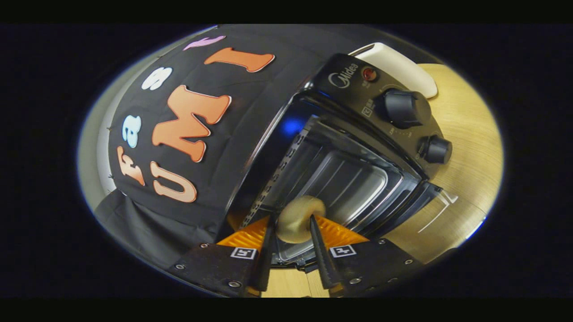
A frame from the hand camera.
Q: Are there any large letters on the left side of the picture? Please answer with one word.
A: Yes
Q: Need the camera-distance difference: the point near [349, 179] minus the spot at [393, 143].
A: around 10.7 centimeters
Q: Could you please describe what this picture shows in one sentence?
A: A gripper with orange and black fingers holds a rounded beige object in front of a black toaster oven on a wooden table, with colourful letters on a dark surface to the left.
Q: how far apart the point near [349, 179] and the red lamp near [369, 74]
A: around 15.5 centimeters
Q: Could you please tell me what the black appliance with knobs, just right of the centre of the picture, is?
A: A toaster oven
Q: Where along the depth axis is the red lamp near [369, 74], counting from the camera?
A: around 6.3 centimeters
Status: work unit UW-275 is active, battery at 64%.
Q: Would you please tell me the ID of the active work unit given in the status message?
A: The active work unit is UW-275.
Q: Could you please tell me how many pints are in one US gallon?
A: Eight pints
